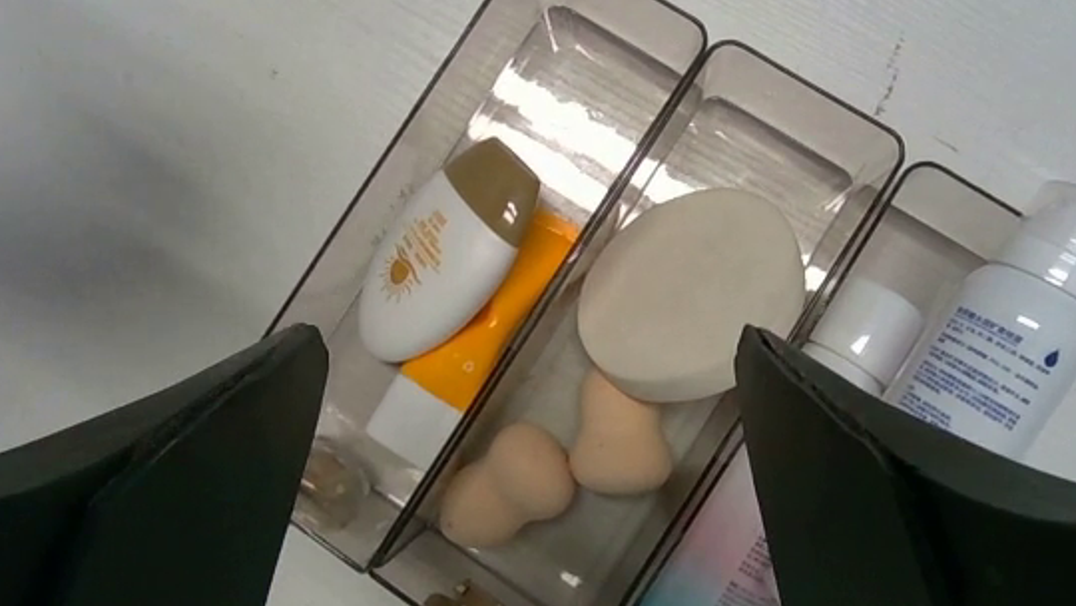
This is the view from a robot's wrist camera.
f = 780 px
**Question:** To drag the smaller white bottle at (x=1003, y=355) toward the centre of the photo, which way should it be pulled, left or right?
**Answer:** left

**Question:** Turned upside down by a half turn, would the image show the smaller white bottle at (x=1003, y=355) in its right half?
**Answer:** no

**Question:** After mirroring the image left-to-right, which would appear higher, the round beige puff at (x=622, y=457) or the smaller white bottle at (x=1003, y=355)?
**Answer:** the smaller white bottle

